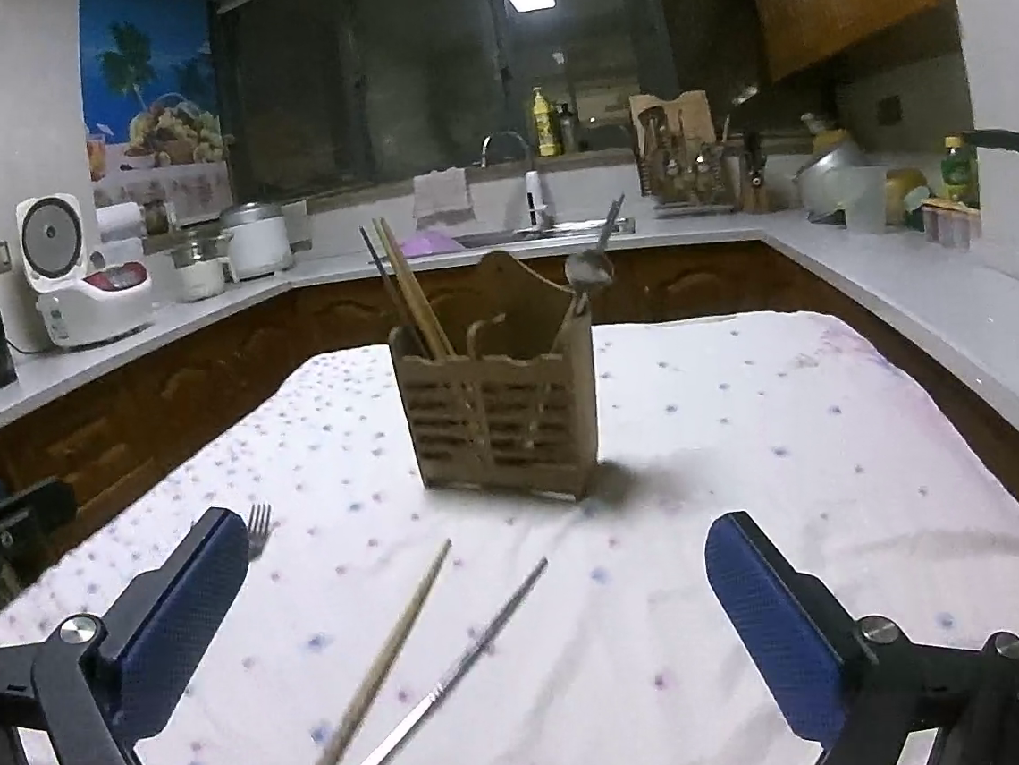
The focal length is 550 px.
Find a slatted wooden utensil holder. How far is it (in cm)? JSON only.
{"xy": [494, 419], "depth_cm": 41.2}
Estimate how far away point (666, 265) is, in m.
1.380
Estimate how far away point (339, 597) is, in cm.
33.2
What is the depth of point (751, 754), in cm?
17.1
